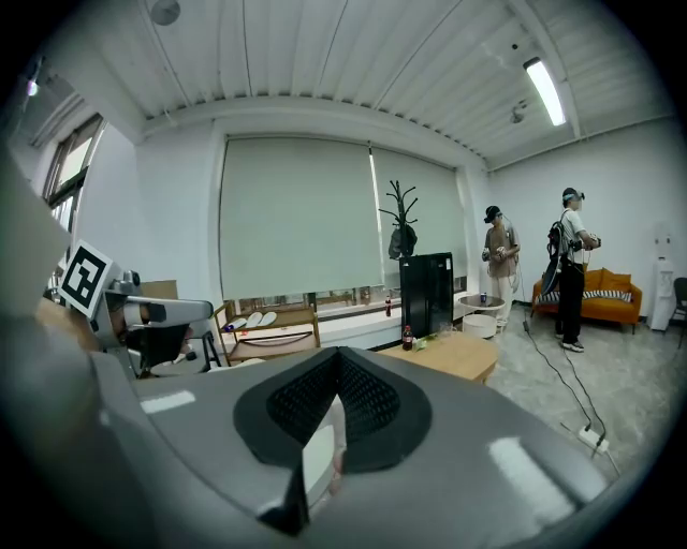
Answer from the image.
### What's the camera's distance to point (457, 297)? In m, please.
2.089 m

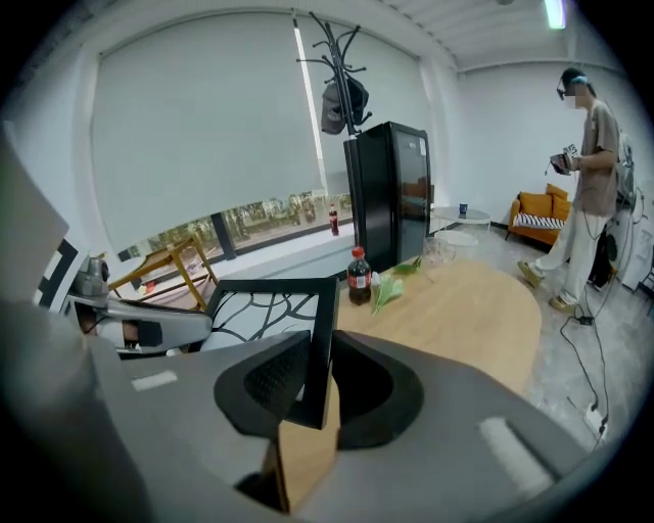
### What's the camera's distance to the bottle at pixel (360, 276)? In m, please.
0.358 m

